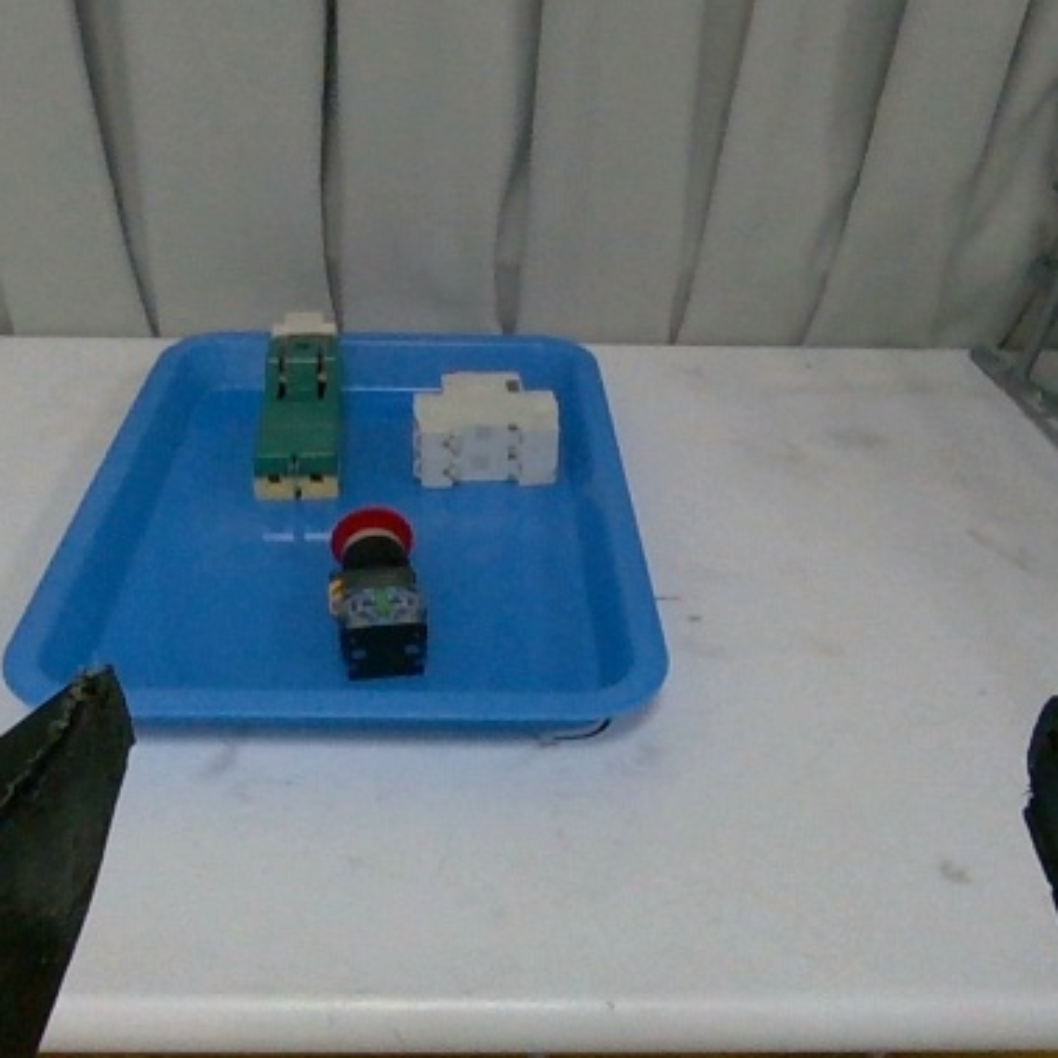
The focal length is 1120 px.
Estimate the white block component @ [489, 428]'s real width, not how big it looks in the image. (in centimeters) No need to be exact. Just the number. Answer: 8
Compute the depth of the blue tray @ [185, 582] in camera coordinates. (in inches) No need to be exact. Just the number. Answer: 21
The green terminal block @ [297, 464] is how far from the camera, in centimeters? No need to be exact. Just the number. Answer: 58
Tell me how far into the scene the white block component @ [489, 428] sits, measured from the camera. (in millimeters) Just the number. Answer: 597
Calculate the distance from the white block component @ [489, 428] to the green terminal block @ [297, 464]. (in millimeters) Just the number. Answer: 104
